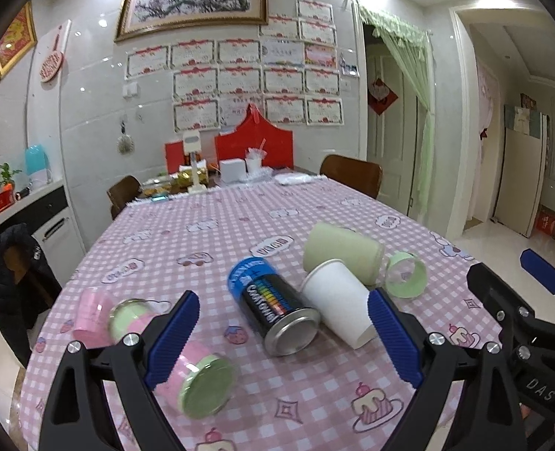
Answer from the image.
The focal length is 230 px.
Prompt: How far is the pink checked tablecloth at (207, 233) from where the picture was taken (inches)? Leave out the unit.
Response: 19.6

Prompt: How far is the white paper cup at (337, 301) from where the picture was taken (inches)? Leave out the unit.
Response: 8.6

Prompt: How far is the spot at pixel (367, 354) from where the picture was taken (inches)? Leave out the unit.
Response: 8.0

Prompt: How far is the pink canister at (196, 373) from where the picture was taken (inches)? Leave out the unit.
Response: 5.2

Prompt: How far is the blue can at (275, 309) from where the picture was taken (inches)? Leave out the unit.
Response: 7.9

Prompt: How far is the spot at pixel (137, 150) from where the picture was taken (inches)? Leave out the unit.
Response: 43.8

